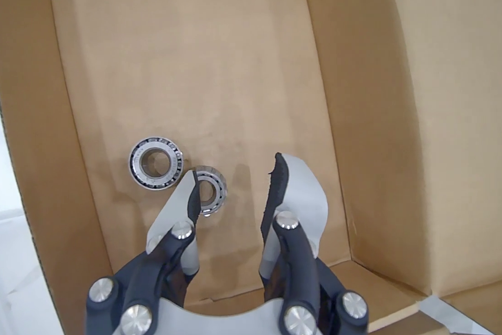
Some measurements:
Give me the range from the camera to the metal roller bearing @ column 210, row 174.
0.153 m
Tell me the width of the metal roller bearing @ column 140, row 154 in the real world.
0.037 m
